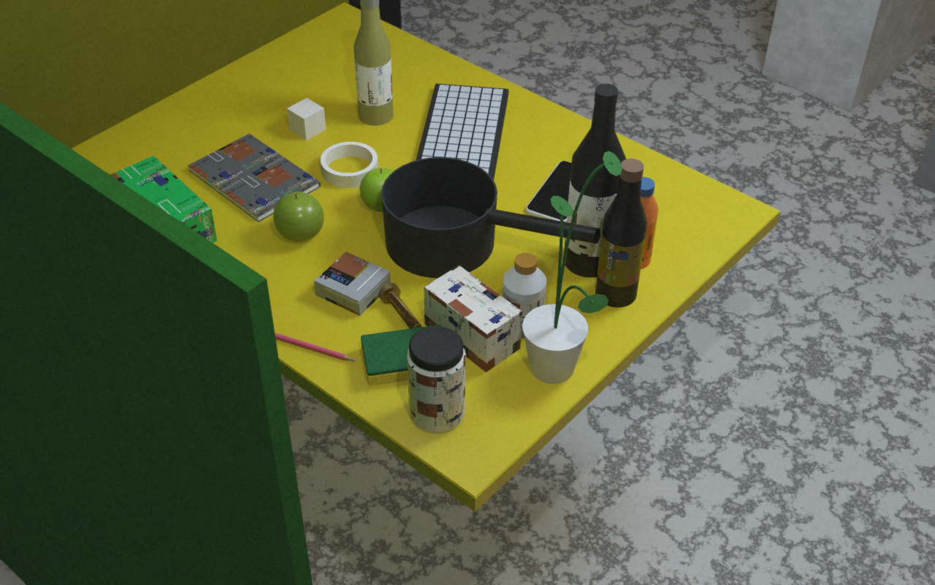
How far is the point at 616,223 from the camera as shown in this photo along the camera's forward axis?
1.59 m

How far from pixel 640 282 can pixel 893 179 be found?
1.58 m

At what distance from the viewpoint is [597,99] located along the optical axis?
5.096 feet

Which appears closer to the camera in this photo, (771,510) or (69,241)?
(69,241)

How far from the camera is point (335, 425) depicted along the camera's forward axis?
2420 mm

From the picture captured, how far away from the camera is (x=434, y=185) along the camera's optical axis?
181.6 centimetres

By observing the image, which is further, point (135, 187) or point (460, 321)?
point (135, 187)

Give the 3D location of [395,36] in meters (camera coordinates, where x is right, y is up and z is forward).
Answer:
(-0.135, 0.479, 2.211)

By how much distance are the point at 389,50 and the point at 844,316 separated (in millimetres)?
1301

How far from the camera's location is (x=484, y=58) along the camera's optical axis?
343.2 centimetres

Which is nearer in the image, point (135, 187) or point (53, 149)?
point (53, 149)

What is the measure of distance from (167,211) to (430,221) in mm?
393

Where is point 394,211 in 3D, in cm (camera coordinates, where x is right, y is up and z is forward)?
(-11.1, 12.3, 180.0)

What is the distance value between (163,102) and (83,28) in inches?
8.71

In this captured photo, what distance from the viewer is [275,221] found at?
175.4 cm

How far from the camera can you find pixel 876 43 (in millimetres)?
3144

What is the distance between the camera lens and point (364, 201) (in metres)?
1.81
